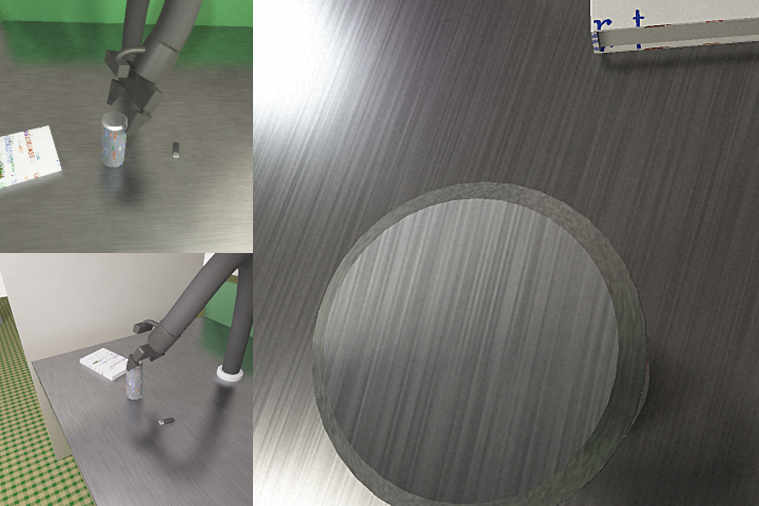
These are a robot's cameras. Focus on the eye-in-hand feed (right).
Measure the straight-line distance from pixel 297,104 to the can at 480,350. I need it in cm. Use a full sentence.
The vector from pixel 297,104 to the can at 480,350 has a length of 20.6 centimeters.

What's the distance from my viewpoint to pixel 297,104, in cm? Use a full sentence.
The distance between the lens and pixel 297,104 is 27.2 centimeters.

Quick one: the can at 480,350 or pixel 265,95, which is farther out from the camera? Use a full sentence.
Between pixel 265,95 and the can at 480,350, the more distant from the lens is pixel 265,95.

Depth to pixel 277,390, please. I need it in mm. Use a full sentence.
From where the picture was taken, pixel 277,390 is about 248 millimeters away.

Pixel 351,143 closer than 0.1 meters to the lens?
no

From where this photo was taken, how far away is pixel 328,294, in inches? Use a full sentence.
Seen from the camera, pixel 328,294 lies at a depth of 4.2 inches.

